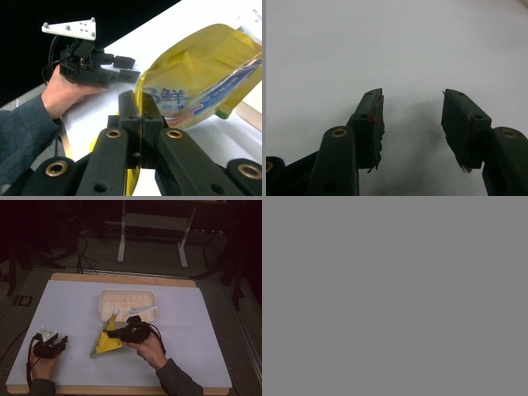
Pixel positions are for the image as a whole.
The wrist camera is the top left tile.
Out of the pouch at pixel 197,91 and the spot at 67,89, closest to the camera is the pouch at pixel 197,91.
Out of the spot at 224,19 and the spot at 219,153, closest to the camera is the spot at 219,153.
Out of the spot at 187,148 and the spot at 80,34, closest to the camera is the spot at 187,148.
Out of the spot at 220,133 and the spot at 135,109, closest to the camera is the spot at 135,109.
